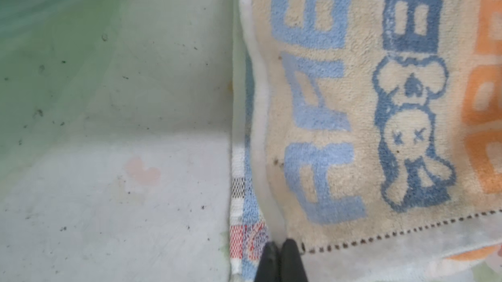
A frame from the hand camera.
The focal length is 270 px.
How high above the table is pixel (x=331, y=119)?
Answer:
It's 1.8 cm up.
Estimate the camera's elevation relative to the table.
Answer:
The camera is at 14.0 cm.
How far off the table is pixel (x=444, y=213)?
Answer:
Its height is 3.8 cm.
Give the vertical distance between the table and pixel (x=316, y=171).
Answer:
It's 2.7 cm up.
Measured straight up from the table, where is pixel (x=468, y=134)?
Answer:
Its height is 2.0 cm.
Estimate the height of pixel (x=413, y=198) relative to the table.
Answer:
It's 3.3 cm up.
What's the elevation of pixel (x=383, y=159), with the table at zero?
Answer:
It's 2.3 cm up.
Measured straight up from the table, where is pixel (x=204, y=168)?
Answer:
Its height is 0.0 cm.
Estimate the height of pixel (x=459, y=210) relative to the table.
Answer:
It's 3.8 cm up.
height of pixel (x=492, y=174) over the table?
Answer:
It's 3.3 cm up.
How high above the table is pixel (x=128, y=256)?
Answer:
It's 0.0 cm up.
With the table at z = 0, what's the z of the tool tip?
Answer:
The drop is 5.7 cm.
